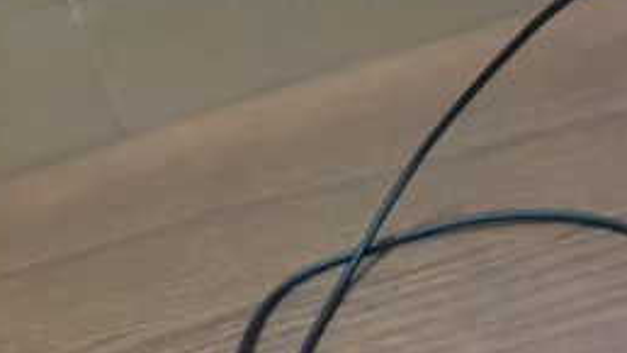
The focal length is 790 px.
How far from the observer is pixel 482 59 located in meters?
0.581

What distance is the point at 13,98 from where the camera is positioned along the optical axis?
63.2 cm

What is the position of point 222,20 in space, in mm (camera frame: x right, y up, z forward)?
(-72, 122, 613)

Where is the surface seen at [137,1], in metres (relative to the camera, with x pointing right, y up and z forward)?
(-0.138, 0.137, 0.600)

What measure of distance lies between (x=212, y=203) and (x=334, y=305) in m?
0.149

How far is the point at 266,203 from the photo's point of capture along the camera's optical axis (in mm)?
500

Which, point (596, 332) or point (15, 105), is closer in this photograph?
point (596, 332)

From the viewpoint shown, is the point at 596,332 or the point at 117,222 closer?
the point at 596,332

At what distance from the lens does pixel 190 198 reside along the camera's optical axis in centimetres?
53.5

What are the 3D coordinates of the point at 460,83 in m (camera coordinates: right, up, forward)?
(0.096, 0.063, 0.559)

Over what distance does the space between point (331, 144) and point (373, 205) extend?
85 millimetres

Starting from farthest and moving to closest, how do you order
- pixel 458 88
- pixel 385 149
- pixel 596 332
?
pixel 458 88, pixel 385 149, pixel 596 332

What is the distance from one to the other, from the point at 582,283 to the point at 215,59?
0.349 metres

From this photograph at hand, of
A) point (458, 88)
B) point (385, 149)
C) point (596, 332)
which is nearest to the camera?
point (596, 332)

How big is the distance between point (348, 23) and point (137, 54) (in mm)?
168

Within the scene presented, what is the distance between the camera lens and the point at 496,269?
39.3 cm

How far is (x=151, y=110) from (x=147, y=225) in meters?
0.155

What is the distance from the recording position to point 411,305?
15.21 inches

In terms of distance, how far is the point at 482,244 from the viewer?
41.1 cm

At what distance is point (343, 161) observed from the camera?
0.515 meters

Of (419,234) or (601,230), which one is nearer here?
(601,230)

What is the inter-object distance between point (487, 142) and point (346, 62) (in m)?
0.180

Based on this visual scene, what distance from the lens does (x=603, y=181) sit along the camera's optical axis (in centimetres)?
42.7
